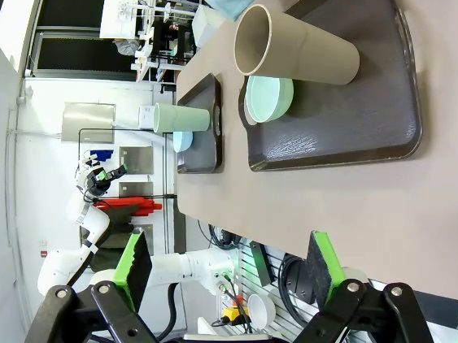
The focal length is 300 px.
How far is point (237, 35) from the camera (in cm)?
36.0
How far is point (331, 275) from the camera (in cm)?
9.7
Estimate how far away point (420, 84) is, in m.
0.287
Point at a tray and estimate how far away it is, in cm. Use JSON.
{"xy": [362, 121], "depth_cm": 37.1}
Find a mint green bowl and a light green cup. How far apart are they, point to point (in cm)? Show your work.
Mint green bowl: pixel (268, 94), depth ≈ 50.6 cm
Light green cup: pixel (170, 119), depth ≈ 80.7 cm
Gap across the image ≈ 22.7 cm
Depth gap = 80.7 - 50.6 = 30.1 cm
Straight-line distance = √(gap across the image² + depth gap²) = √(22.7² + 30.1²) = 37.7 cm
